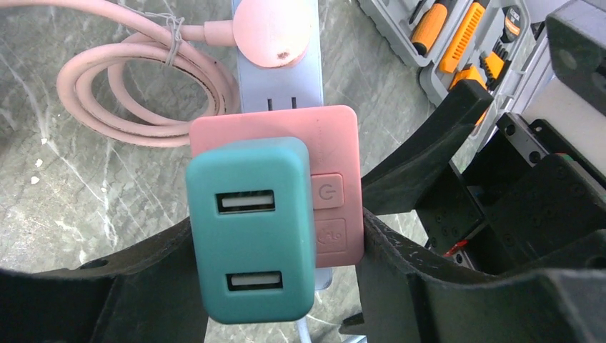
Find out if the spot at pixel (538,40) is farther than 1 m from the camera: No.
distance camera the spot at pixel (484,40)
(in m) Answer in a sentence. I'd estimate 0.376 m.
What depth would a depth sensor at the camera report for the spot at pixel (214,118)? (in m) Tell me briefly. 0.101 m or so.
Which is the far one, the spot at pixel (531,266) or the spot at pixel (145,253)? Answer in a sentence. My answer is the spot at pixel (531,266).
